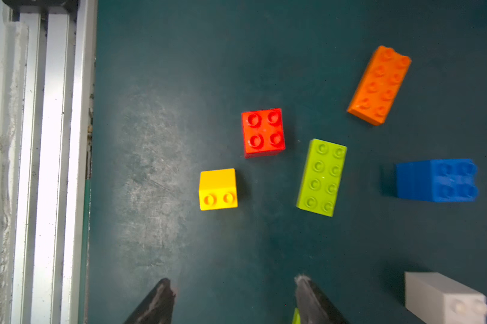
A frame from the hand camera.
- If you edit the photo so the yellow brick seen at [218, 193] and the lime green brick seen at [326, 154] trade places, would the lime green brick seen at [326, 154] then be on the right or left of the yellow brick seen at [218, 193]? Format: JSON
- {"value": "left"}
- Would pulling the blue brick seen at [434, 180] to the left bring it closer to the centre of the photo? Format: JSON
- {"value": "yes"}
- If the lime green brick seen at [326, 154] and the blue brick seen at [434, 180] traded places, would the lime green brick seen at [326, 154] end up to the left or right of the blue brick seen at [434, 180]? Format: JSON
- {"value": "right"}
